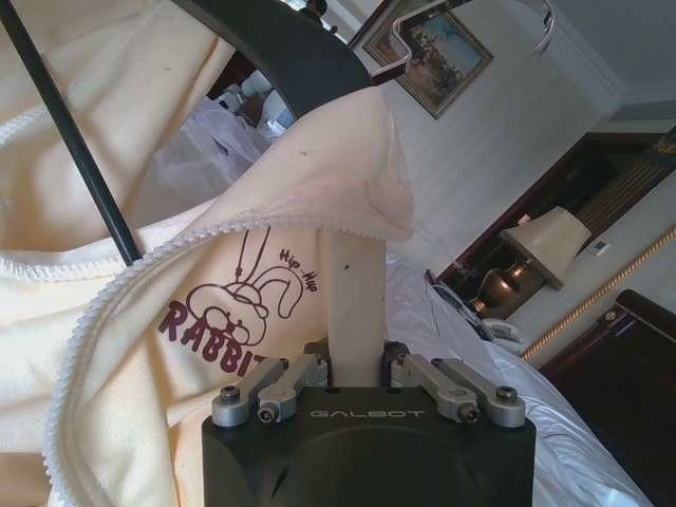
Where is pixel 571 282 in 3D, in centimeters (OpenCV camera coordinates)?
(129.2, 14.2, 222.3)

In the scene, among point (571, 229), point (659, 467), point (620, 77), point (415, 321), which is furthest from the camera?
point (620, 77)

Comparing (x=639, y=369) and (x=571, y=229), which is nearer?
(x=639, y=369)

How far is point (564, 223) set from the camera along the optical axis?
212.6 centimetres

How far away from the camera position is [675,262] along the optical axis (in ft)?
5.859

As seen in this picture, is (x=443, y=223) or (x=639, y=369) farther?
(x=443, y=223)

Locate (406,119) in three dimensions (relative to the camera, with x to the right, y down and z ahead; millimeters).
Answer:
(583, -1091, 3299)

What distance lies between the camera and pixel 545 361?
1.991 meters

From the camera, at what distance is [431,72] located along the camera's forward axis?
3181mm

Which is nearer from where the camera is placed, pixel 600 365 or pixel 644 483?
pixel 644 483

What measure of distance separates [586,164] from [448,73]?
4.230 ft

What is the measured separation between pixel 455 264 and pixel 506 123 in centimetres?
120.9

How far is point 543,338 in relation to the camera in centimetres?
209.9

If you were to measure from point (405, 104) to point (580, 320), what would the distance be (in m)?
2.080

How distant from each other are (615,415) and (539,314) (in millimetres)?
824

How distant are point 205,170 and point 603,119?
11.278 feet

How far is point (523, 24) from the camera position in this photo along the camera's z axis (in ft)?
10.045

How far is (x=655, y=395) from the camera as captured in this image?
4.654ft

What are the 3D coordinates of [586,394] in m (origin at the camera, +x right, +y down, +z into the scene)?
(1.011, 0.552, 1.634)

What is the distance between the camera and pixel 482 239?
347.2 cm

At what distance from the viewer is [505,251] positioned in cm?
343.0

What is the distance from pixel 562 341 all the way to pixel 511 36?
2.356 metres

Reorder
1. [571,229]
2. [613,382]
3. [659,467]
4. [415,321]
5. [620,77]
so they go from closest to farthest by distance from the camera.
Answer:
[415,321] → [659,467] → [613,382] → [571,229] → [620,77]
